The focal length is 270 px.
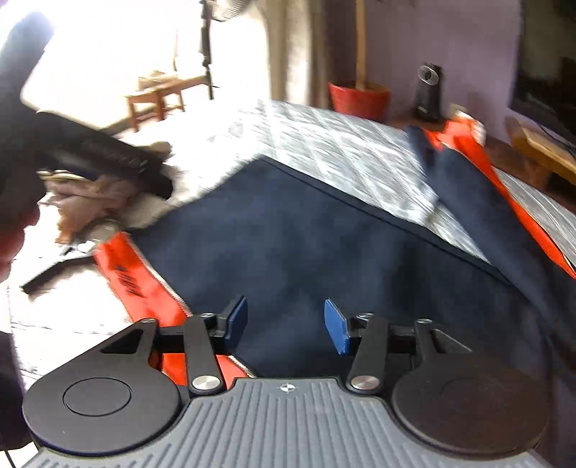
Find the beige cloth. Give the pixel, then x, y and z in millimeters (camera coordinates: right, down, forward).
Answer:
(90,202), at (-223, -45, 241)

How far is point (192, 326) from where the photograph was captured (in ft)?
0.284

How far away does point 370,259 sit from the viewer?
0.743 feet

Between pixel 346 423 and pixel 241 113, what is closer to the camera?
pixel 346 423

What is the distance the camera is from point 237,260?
0.757 ft

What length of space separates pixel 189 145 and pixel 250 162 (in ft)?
0.507

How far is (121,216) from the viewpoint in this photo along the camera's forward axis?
0.941ft

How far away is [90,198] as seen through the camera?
0.786ft

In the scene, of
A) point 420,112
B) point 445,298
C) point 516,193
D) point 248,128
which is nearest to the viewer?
point 445,298

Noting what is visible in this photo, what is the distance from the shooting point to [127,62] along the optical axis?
4.874ft

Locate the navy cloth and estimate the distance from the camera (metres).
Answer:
[288, 234], 0.253 metres

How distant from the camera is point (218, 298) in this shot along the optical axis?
20.2cm

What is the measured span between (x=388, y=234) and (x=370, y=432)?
0.226 metres

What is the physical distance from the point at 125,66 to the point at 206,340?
2.375 m

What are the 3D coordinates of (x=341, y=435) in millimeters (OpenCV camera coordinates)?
(10, 36, 40)

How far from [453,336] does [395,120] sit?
1.032 metres

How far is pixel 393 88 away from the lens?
102.8 centimetres

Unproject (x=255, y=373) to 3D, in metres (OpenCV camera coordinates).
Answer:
(-0.021, 0.084, 0.157)

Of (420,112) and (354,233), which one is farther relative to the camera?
(420,112)
